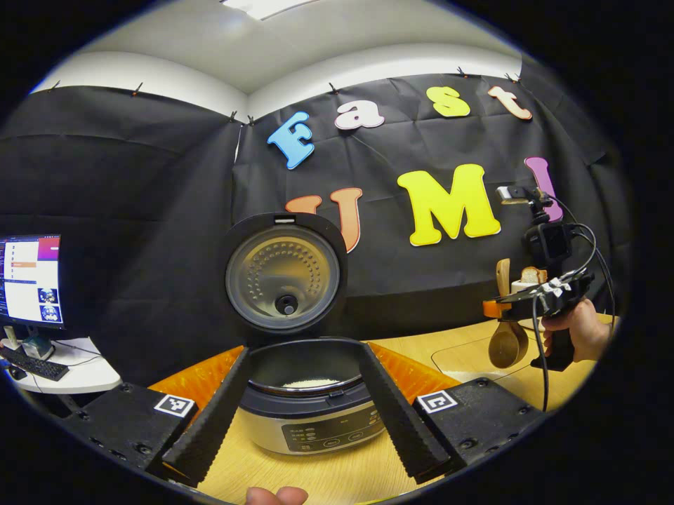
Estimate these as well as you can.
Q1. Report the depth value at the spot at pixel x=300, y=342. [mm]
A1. roughly 349 millimetres

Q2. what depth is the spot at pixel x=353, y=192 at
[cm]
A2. roughly 82 centimetres

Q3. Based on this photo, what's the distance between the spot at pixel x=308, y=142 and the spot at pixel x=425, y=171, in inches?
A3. roughly 21 inches

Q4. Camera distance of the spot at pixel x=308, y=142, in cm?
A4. roughly 90 centimetres

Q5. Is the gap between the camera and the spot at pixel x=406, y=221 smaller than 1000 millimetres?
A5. yes

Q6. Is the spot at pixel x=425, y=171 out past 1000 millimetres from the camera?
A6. no

